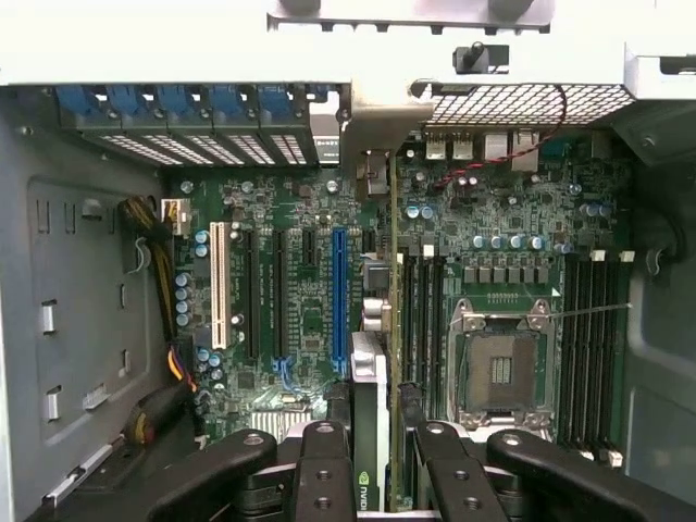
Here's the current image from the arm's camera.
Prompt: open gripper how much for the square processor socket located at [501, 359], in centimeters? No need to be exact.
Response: around 5 centimeters

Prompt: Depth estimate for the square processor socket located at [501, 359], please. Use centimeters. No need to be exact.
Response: around 30 centimeters

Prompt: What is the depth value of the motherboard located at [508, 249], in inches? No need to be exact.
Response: around 12 inches

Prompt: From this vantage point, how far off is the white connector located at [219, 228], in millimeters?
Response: around 283 millimeters

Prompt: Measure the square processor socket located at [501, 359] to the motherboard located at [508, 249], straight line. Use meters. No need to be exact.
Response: around 0.08 meters

